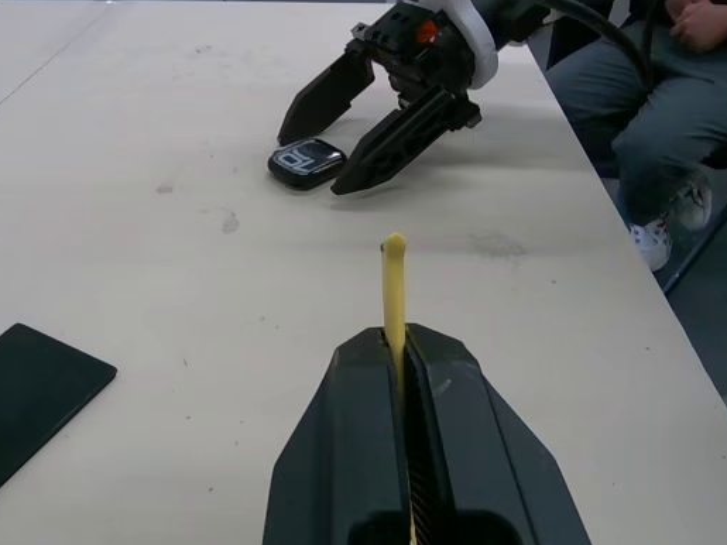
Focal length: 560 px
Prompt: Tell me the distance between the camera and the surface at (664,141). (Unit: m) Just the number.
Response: 0.958

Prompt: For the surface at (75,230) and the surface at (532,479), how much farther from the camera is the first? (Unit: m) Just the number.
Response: 0.218

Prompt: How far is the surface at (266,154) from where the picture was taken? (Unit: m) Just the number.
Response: 0.346

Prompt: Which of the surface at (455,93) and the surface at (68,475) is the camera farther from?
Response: surface at (455,93)

